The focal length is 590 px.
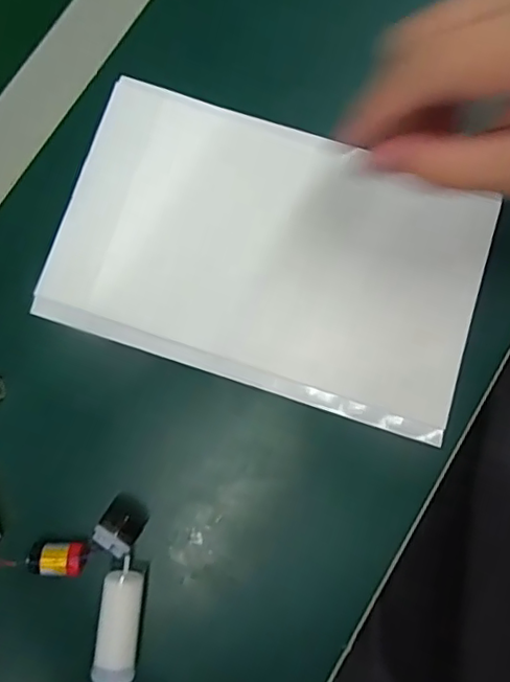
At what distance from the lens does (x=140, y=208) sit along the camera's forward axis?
33.7cm

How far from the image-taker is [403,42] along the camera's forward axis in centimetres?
20.5

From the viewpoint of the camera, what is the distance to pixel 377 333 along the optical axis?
13.13 inches

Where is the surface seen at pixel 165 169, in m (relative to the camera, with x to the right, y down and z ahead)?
(-0.052, -0.100, 0.336)

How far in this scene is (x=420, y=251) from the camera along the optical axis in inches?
12.85

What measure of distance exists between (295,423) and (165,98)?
20.3 centimetres

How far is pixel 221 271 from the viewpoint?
0.340m

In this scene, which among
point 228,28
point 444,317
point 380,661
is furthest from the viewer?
point 380,661

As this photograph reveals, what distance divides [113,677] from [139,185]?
0.253 metres

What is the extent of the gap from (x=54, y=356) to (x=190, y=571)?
13.9 centimetres

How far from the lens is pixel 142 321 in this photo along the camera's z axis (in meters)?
0.336

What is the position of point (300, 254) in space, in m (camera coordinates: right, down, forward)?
(0.026, -0.050, 0.337)

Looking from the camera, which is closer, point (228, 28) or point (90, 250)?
point (90, 250)

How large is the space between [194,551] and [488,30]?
0.289 m

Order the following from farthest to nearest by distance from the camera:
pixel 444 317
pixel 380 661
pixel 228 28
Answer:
pixel 380 661, pixel 228 28, pixel 444 317

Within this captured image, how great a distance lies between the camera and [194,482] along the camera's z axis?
0.336 m

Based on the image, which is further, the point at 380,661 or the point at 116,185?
the point at 380,661

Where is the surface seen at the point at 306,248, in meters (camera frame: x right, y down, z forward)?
(0.030, -0.054, 0.337)

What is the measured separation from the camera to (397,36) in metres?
0.207

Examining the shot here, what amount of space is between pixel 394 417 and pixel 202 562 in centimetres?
13.2

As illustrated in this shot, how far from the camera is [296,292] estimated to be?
0.339m

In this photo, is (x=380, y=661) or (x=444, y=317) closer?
(x=444, y=317)
